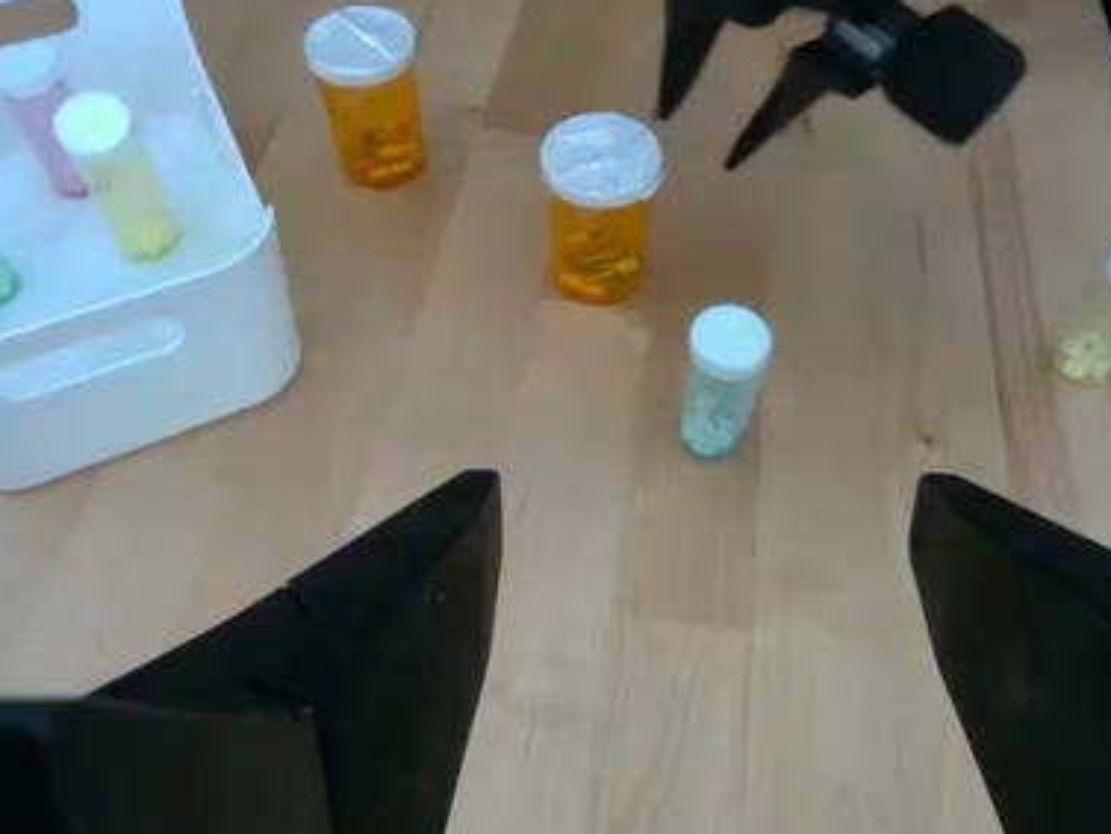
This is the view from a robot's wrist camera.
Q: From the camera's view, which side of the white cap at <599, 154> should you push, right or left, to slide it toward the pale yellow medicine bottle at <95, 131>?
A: Right.
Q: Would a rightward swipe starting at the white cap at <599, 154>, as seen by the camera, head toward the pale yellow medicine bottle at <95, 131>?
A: No.
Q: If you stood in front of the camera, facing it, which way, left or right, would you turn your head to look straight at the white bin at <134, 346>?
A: Right.
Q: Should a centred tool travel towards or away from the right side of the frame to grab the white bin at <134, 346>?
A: Away from.
